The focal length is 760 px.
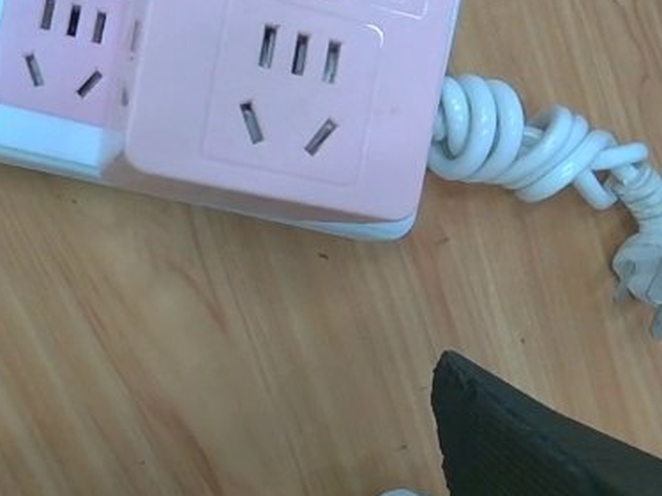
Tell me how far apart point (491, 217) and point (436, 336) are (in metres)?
0.044

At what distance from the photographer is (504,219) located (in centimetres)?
26.4

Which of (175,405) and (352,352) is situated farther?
(352,352)

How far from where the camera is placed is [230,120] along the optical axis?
13.7 centimetres

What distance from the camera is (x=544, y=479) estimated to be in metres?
0.097

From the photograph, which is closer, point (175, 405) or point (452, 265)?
point (175, 405)

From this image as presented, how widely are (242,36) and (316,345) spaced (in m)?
0.125

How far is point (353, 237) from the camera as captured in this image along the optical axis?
0.761 feet

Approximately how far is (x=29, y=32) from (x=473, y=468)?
14.0 cm

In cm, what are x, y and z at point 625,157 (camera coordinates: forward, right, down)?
(25.5, 9.3, -2.8)

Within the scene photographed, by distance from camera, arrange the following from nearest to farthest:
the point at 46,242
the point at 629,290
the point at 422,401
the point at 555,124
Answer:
1. the point at 46,242
2. the point at 555,124
3. the point at 422,401
4. the point at 629,290

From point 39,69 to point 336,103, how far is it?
0.264 feet

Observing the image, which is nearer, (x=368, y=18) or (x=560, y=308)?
(x=368, y=18)

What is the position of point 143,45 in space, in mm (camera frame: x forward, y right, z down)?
(131, -33, -36)

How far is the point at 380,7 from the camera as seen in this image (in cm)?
14.7

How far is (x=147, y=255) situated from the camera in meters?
0.220

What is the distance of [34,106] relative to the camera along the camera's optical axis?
0.584 ft

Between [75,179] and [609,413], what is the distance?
0.205m

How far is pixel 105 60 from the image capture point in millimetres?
184

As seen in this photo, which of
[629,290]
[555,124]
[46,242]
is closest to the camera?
[46,242]

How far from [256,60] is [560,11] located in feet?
0.537

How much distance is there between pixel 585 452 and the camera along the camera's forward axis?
3.86 inches

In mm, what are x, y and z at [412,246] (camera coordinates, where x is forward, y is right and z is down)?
(252, 26, 0)
